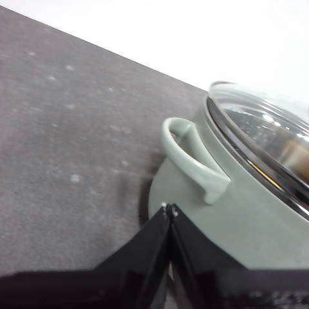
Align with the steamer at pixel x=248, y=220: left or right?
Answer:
right
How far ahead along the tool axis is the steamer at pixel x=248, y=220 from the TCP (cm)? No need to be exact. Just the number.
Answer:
4
